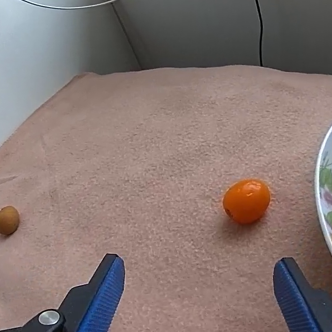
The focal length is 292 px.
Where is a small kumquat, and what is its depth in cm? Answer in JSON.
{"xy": [246, 201], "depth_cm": 16.2}
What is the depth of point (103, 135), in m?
0.283
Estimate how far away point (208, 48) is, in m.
0.445
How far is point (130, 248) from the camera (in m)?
0.184
